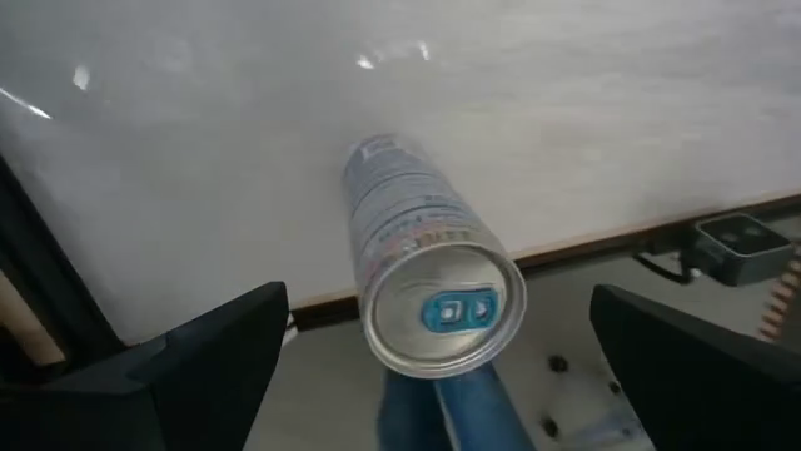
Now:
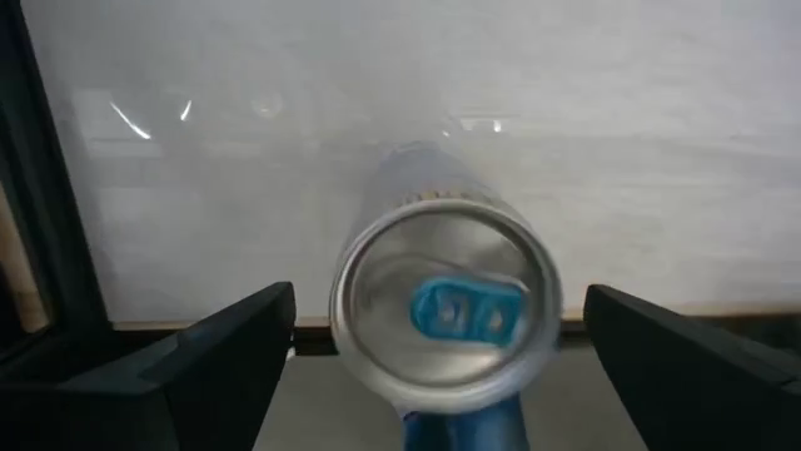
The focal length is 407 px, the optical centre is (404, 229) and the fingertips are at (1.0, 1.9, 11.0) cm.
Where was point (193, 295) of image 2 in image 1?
[195, 300]
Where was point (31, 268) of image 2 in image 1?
[31, 310]
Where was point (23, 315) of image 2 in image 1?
[32, 351]
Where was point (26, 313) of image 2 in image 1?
[36, 348]
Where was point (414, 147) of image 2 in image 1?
[378, 145]
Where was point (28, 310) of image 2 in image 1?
[36, 344]
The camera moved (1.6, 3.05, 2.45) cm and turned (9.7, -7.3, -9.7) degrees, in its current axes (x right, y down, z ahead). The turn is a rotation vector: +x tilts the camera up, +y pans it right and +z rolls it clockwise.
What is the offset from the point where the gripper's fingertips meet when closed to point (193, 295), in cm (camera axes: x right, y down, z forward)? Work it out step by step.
Same point in image 1: (195, 300)
Lens distortion: small
With the camera's turn undone = (195, 300) rotated by (-9.7, 7.3, 9.7) degrees = (236, 335)
Disparity in x = 236 - 193 = 43 px
Pixels from centre = 236 - 404 = -168 px
Depth = (focal length · move right - pixels from centre · move ahead) / disparity = (407 · 1.6 - (-168) · 2.45) / 43 = (651.2 - (-411.6)) / 43 = 1062.8 / 43 = 24.7 cm
Right of the camera = (x - centre x) · depth / focal length = (193 - 404) · 24.7 / 407 = -12.8 cm
Down from the camera = (y - centre y) · depth / focal length = (295 - 229) · 24.7 / 407 = 4.0 cm
From the fingertips = (right, down, depth) - fingertips = (-12.8, 4.0, 24.7) - (1.0, 1.9, 11.0) = (-13.8, 2.1, 13.7) cm
Between the fingers? no
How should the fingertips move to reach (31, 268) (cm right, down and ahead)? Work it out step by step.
Same point in image 1: (31, 310)
Lens distortion: small
With the camera's turn undone = (31, 310) rotated by (-9.7, 7.3, 9.7) degrees = (94, 315)
Disparity in x = 94 - 31 = 63 px
Pixels from centre = 94 - 404 = -310 px
Depth = (focal length · move right - pixels from centre · move ahead) / disparity = (407 · 1.6 - (-310) · 2.45) / 63 = (651.2 - (-759.5)) / 63 = 1410.7 / 63 = 22.4 cm
Right of the camera ≈ -20.8 cm
Down from the camera ≈ 2.2 cm
From the fingertips = (right, down, depth) - fingertips = (-20.8, 2.2, 22.4) - (1.0, 1.9, 11.0) = (-21.8, 0.3, 11.4) cm
Between the fingers? no
